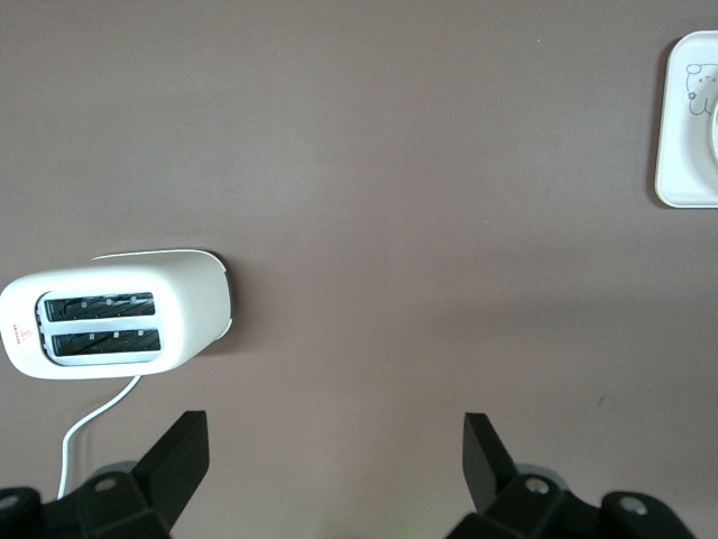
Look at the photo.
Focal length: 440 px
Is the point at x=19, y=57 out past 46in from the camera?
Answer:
no
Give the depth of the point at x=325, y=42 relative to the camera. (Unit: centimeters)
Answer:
Roughly 58cm.
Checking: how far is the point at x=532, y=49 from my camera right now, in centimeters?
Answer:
Somewhere near 57cm.
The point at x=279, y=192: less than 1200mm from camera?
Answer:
yes
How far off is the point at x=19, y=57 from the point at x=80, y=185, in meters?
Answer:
Looks like 0.18m.
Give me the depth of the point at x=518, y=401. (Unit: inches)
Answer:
25in or so.
